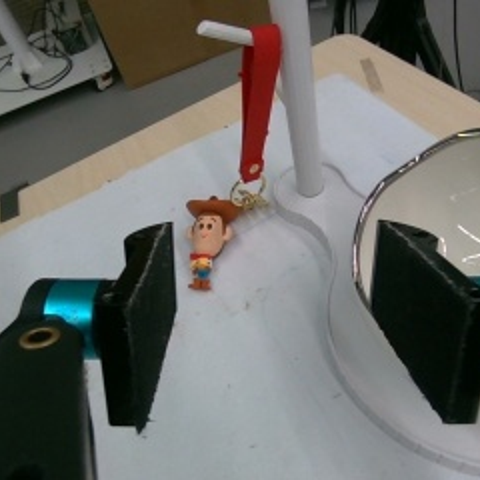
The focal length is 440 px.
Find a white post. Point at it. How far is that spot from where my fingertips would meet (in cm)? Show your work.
Where the fingertips would meet: pixel (264, 264), depth ~ 11.2 cm
White post: pixel (297, 91), depth ~ 26.4 cm
Ahead = object depth - fingertip depth = 26.4 - 11.2 = 15.2 cm
Right of the fingertips ~ 3.2 cm
Down from the fingertips ~ -9.7 cm
Straight-line distance = sqrt(ahead**2 + right**2 + down**2) = sqrt(15.2**2 + 3.2**2 + (-9.7)**2) = 18.3 cm
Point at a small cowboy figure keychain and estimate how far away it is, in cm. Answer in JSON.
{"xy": [207, 241], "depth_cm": 32.1}
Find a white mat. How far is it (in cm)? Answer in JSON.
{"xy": [247, 399], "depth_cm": 26.2}
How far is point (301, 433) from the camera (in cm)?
24.3
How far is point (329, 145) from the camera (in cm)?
38.4
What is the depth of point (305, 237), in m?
0.328
